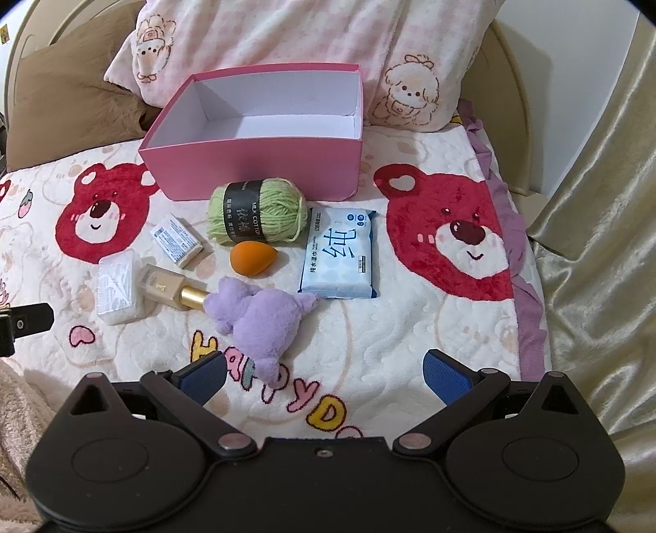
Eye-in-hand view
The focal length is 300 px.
> pixel (429, 322) vs pixel (436, 66), which is further away
Options: pixel (436, 66) | pixel (429, 322)
pixel (436, 66)
> What's the z-distance of pixel (179, 44) from the camera?
Options: 60.5 centimetres | 35.6 centimetres
35.6 centimetres
> what is distance of pixel (144, 187) to the camera
Options: 120.9 centimetres | 42.0 centimetres | 71.2 centimetres
42.0 centimetres
